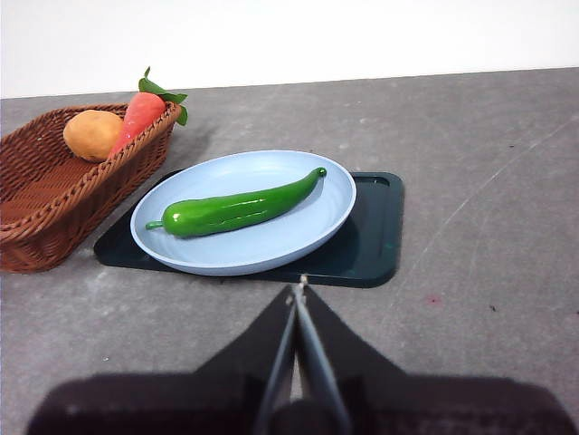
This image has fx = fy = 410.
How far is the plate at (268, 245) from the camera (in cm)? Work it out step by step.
Real span ≈ 18.8 cm
Edges: (132, 236), (354, 191)
Span in pixels = √((354 − 132)² + (236 − 191)²) = 227 px
Depth = focal length × real span / span in pixels = 410 × 18.8 / 227 = 34.0 cm
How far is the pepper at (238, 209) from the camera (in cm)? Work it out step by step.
Real span ≈ 2.9 cm
Edges: (235, 194), (242, 226)
Span in pixels = √((242 − 235)² + (226 − 194)²) = 33 px
Depth = focal length × real span / span in pixels = 410 × 2.9 / 33 = 36.0 cm
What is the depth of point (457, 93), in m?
0.61
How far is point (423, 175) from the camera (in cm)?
42.4
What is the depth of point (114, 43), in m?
0.77
